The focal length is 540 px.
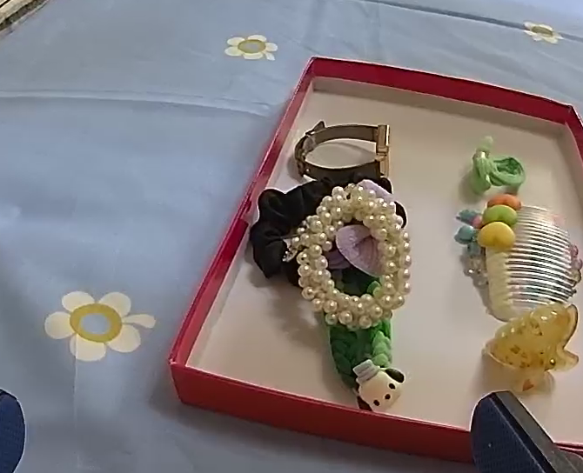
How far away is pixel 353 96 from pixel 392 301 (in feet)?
0.72

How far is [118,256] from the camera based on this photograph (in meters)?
0.28

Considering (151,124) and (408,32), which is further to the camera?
(408,32)

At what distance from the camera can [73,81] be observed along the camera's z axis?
41.5 centimetres

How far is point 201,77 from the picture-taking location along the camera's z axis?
41.7cm

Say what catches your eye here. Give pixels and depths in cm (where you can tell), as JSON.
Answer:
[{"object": "red tray", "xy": [317, 409], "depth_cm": 19.1}, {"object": "pearl bracelet", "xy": [317, 269]}, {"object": "green braided tie", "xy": [359, 343]}, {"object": "beaded comb", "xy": [529, 269], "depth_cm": 26.4}, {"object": "black scrunchie", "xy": [277, 230], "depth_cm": 27.5}, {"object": "green hair tie", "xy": [493, 172]}]

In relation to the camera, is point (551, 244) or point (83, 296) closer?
point (83, 296)

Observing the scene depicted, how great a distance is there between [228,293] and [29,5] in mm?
484

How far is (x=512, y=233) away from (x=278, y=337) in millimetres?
139

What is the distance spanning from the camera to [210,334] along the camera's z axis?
24.3 centimetres

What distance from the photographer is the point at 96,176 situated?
32.8cm

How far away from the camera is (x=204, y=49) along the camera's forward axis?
453mm

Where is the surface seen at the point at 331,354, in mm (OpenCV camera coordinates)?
(18, 51, 230)

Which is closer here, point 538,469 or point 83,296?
point 538,469

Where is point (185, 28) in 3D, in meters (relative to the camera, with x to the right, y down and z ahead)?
(-0.099, -0.201, 0.483)

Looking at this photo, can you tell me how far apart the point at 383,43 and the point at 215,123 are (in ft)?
0.65

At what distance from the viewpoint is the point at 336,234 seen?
0.813 feet

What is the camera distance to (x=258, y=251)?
27.1cm
